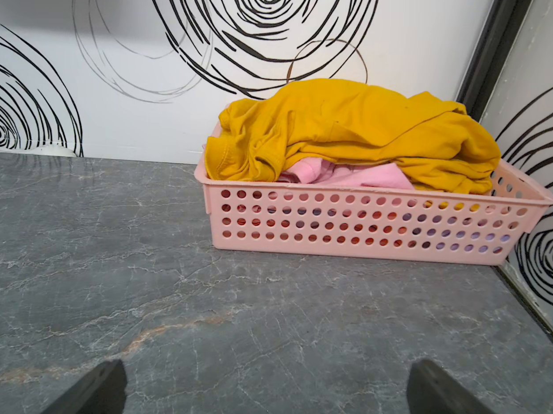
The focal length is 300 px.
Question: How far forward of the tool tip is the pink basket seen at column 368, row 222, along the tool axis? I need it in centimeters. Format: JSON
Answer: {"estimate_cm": 19.4}

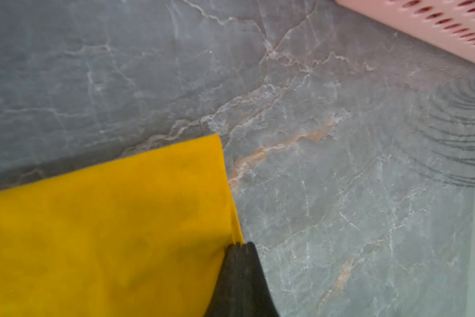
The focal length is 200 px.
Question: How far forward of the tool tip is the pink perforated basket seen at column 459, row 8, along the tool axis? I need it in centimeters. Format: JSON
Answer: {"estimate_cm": 8.0}

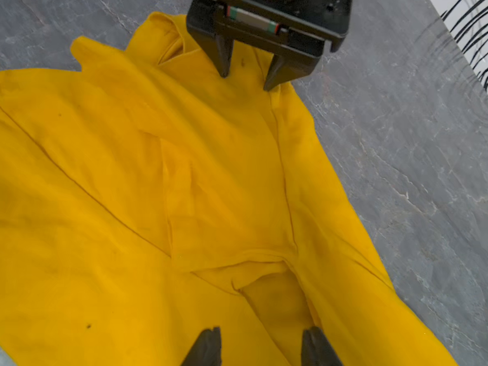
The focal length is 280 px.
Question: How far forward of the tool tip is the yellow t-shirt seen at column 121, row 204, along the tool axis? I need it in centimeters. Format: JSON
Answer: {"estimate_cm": 9.4}

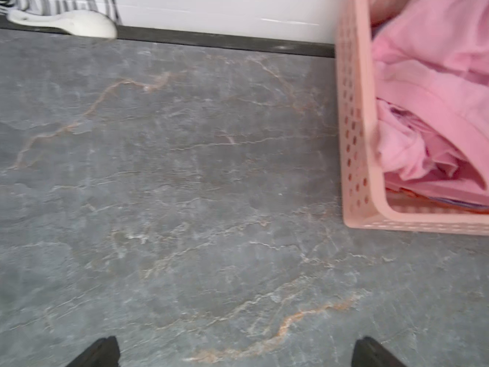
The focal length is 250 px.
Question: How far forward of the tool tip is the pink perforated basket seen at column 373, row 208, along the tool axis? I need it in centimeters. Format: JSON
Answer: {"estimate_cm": 11.2}

